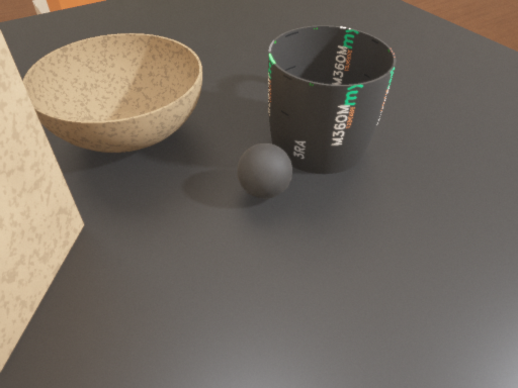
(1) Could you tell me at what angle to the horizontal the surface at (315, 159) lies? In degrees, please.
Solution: 83 degrees
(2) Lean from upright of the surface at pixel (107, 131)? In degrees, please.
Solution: 7 degrees
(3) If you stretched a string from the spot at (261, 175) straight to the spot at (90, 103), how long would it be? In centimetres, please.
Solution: 18.8 cm
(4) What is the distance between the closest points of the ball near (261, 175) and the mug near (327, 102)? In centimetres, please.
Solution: 1.3 cm
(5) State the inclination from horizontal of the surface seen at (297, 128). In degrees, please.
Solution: 87 degrees
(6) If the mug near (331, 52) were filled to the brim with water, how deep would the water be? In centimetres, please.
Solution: 7.9 cm
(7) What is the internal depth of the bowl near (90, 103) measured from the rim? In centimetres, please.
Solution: 5.4 cm
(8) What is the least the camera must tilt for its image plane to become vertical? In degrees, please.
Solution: 45 degrees
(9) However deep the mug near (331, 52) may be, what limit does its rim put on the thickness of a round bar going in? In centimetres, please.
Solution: 8.7 cm
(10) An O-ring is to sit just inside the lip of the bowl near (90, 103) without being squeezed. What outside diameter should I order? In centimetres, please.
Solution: 13.0 cm
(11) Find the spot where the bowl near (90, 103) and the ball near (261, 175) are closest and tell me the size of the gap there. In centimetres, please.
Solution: 5.5 cm
